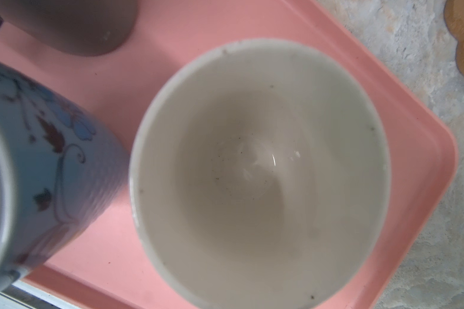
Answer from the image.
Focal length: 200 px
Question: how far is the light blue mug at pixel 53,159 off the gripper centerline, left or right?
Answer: Left: 6.6 centimetres.

